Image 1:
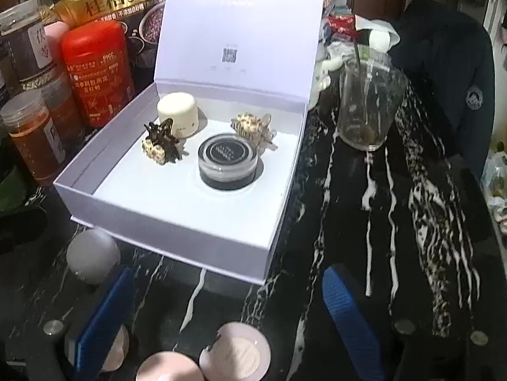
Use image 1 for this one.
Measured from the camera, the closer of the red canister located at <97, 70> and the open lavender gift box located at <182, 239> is the open lavender gift box.
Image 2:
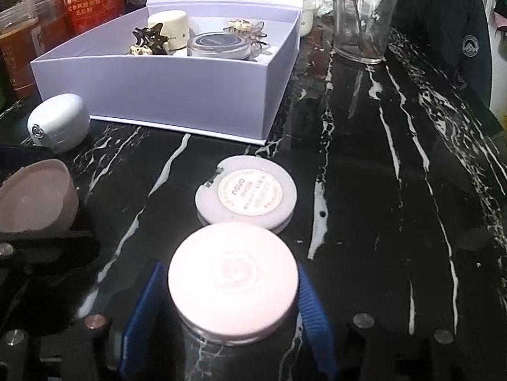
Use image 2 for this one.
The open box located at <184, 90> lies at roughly 185 mm from the camera.
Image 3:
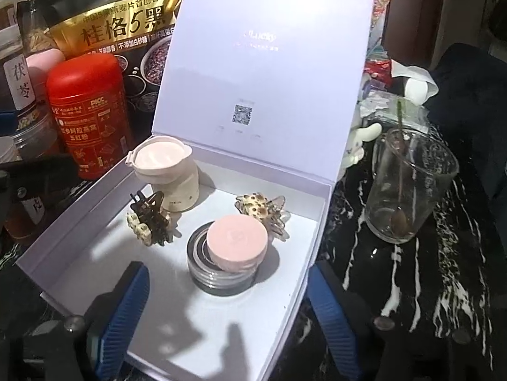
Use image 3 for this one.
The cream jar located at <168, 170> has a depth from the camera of 272 mm.
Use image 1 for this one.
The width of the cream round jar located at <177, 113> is 52 mm.
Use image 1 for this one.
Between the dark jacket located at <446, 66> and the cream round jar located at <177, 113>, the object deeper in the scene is the dark jacket.
